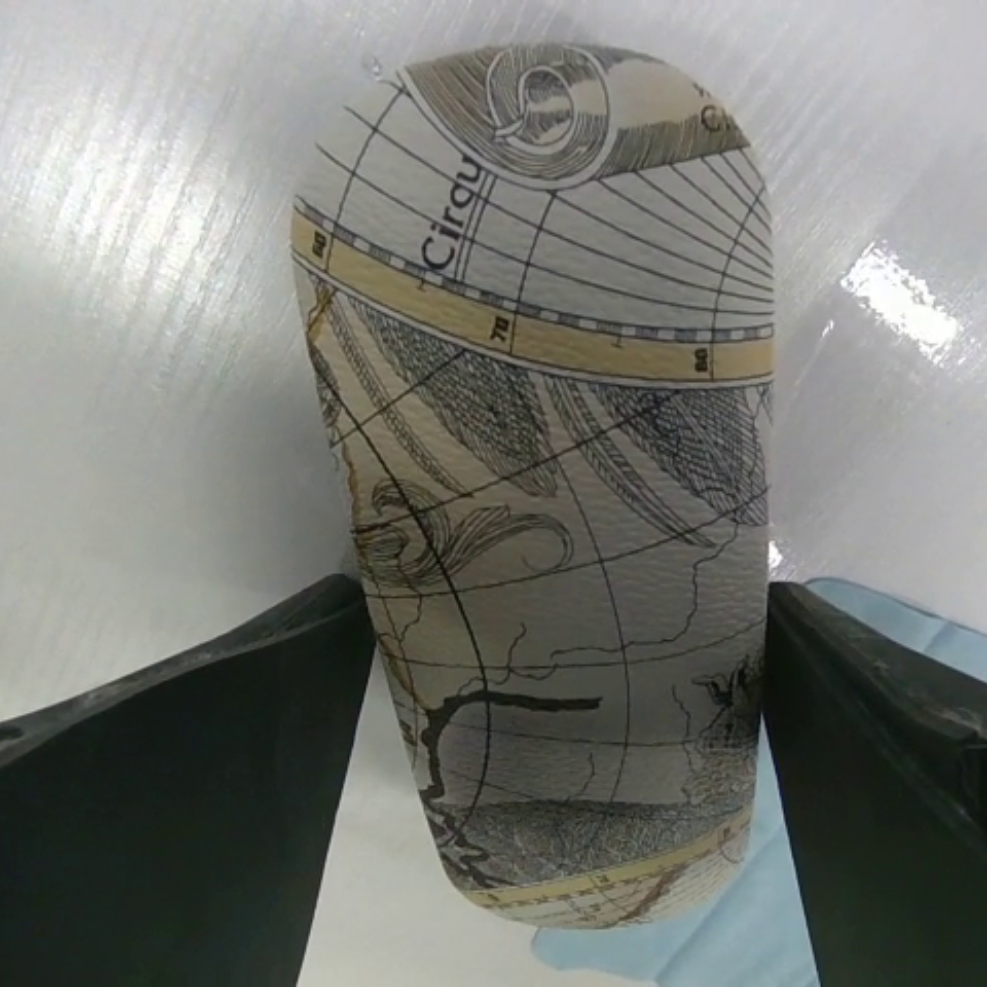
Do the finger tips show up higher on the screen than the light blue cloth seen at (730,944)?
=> yes
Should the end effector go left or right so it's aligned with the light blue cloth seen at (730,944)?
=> right
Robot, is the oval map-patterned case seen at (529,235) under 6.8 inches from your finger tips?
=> yes
